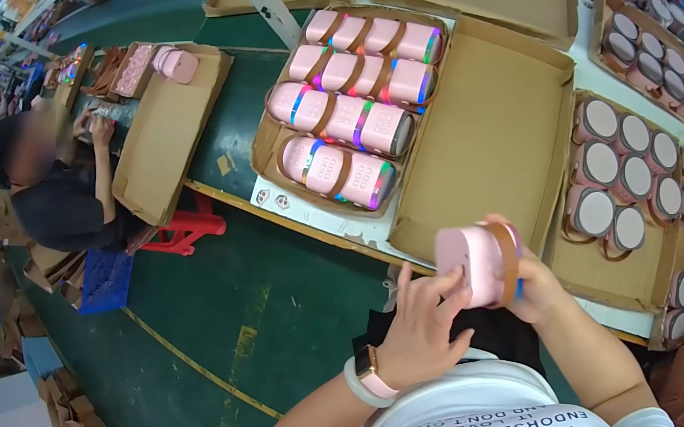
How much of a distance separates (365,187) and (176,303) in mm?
1560

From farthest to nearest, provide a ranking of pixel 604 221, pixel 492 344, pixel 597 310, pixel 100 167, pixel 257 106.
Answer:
pixel 100 167 → pixel 257 106 → pixel 597 310 → pixel 604 221 → pixel 492 344

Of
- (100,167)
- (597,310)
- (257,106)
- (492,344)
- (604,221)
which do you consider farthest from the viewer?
(100,167)

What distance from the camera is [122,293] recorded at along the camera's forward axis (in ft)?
5.35

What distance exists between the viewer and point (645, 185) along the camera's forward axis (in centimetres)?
41.3

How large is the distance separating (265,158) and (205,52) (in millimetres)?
415

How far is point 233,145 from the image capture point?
0.75 m

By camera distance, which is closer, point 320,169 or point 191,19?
point 320,169

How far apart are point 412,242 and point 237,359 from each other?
50.69 inches

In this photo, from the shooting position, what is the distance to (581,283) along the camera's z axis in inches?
18.48

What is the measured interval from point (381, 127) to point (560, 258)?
1.465 ft

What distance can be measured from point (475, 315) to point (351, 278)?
94.4 cm

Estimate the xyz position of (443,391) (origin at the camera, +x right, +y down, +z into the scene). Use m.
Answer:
(0.112, 0.203, 0.303)

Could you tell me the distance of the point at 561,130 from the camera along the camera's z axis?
51.4 centimetres

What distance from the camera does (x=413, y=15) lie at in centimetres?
57.2

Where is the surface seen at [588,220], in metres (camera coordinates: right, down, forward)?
(0.446, 0.007, 0.445)

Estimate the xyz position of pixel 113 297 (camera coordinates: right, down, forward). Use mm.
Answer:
(-1474, 504, 1558)

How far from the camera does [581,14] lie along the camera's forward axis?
504mm

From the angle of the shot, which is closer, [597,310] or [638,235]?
[638,235]

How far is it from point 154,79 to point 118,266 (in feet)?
4.37

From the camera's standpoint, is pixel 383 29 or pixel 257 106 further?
pixel 257 106

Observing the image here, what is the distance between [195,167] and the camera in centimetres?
78.5

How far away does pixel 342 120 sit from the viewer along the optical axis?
564 mm
